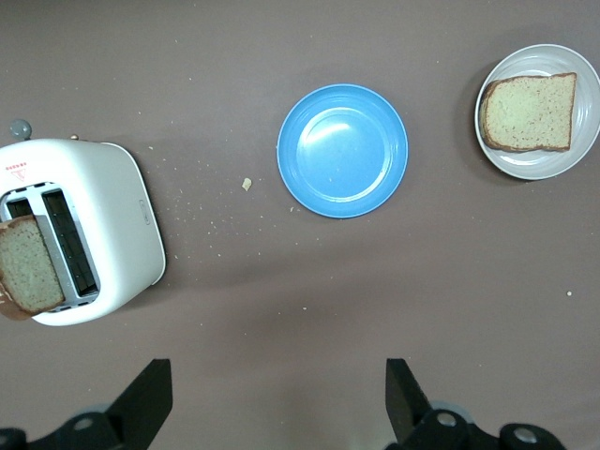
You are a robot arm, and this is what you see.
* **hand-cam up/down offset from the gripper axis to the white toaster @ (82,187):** Up: 8.7 centimeters.
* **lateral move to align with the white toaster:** Left: 24.3 centimeters.
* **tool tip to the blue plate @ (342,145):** 44.6 centimeters.
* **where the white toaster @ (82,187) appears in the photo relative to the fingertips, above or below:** Above.
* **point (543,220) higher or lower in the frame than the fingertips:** Higher.
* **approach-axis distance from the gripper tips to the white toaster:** 25.7 centimeters.
